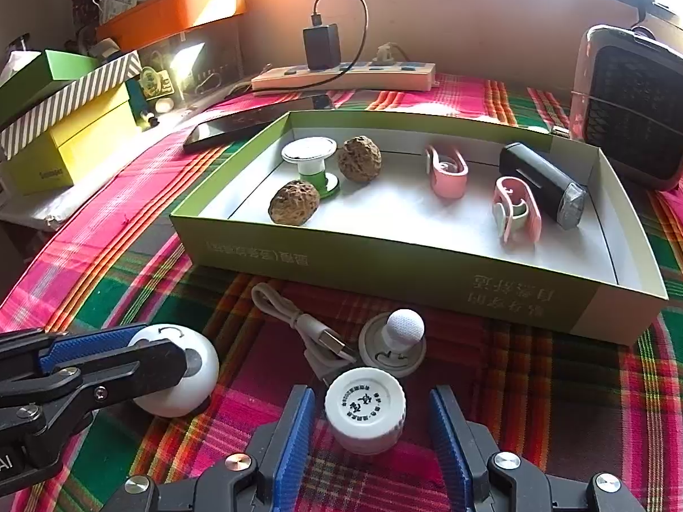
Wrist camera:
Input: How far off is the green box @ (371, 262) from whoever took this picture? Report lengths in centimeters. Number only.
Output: 14.3
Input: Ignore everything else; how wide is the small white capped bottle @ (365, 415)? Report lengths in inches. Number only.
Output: 1.0
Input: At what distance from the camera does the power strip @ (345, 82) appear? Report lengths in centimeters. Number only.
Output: 38.6
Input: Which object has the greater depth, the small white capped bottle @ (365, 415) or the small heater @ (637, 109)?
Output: small heater
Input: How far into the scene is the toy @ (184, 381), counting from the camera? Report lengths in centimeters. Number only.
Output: 12.4
